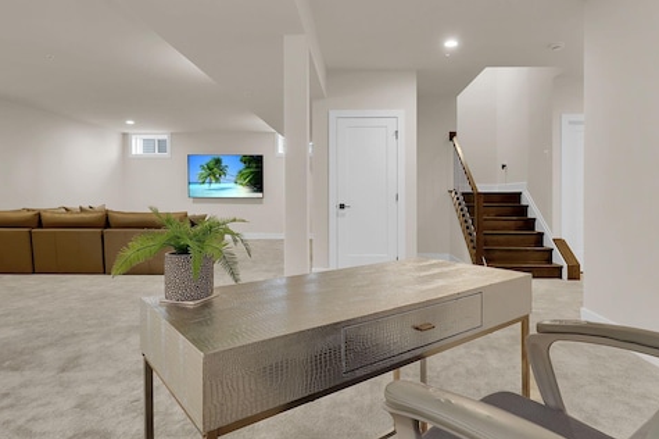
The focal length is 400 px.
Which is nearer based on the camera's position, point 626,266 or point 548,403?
point 548,403

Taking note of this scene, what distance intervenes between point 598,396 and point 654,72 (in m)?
1.98

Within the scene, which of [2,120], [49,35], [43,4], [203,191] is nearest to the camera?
[43,4]

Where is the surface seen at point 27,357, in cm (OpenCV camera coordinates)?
(-202, 91, 278)

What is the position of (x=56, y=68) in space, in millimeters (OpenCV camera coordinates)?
(-3618, -2008, 5240)

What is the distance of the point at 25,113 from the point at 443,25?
25.4 feet

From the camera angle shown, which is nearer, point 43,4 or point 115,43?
point 43,4

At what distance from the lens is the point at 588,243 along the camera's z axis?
3.11 meters

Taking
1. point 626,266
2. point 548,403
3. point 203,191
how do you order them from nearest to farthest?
point 548,403 → point 626,266 → point 203,191

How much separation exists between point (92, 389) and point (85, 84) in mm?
5334

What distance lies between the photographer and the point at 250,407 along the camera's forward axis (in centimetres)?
91

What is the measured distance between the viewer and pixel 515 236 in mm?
5500

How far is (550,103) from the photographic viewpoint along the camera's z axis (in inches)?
206

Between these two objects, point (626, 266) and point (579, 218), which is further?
point (579, 218)

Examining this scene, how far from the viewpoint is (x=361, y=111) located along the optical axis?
16.4ft

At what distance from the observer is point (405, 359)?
3.90ft

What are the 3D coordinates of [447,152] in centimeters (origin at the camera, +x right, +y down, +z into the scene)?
(194, -112, 637)

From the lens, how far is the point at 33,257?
219 inches

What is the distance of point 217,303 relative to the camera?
1216mm

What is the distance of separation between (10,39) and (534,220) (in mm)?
6860

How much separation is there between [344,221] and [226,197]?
6.24 m

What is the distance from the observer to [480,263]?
500 cm

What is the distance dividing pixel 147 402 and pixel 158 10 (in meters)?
2.71
